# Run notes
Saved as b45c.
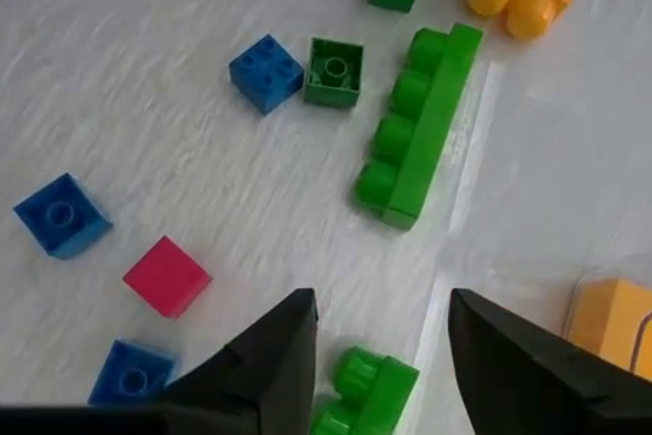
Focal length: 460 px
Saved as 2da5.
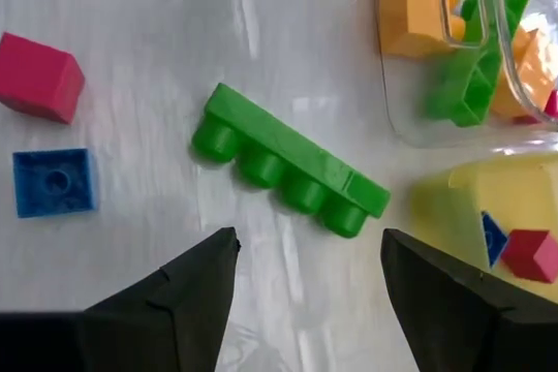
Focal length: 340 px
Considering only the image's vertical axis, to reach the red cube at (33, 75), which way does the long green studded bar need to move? Up
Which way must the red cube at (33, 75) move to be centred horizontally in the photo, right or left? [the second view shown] Right
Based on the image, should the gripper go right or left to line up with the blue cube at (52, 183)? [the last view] Left
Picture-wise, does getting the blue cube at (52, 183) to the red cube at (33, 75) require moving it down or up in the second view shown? Up
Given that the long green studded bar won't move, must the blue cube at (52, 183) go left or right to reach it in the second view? Right
